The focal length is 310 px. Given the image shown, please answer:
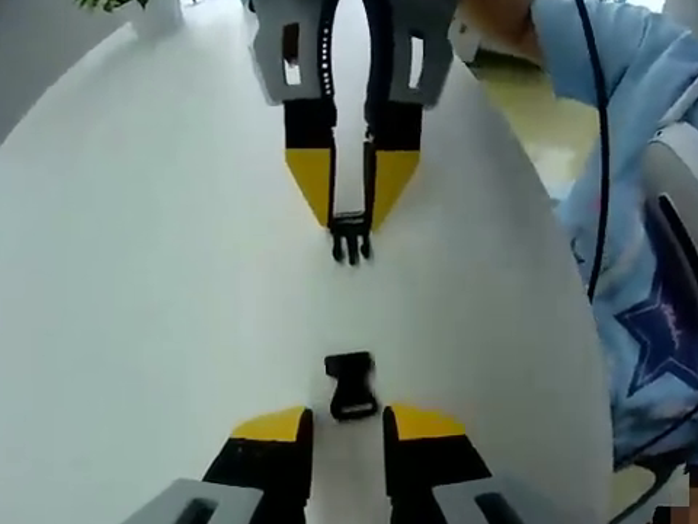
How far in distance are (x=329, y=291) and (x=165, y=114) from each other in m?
0.26

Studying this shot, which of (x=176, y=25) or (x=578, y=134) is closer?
(x=176, y=25)

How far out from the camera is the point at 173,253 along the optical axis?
0.17m

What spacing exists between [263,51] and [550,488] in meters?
0.23

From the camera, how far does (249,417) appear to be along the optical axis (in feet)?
0.40

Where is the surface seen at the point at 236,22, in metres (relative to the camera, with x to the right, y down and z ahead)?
(-0.195, -0.426, 0.396)

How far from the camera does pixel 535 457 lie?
0.11m

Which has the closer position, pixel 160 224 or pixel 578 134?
pixel 160 224

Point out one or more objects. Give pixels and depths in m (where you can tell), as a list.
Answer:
- white round table (122, 309): 0.148 m
- black cable (605, 124)
- buckle (352, 389): 0.122 m

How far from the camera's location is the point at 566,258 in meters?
0.16

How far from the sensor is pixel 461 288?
5.89 inches

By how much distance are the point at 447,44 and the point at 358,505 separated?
0.19 meters

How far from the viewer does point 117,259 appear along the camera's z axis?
165 mm

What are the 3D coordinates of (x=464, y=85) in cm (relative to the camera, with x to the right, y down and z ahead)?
(11.3, -17.1, 24.8)

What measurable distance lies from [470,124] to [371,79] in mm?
135

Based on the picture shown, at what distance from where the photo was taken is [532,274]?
152 mm

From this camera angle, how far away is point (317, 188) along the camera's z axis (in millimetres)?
136

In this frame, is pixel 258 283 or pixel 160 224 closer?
pixel 258 283
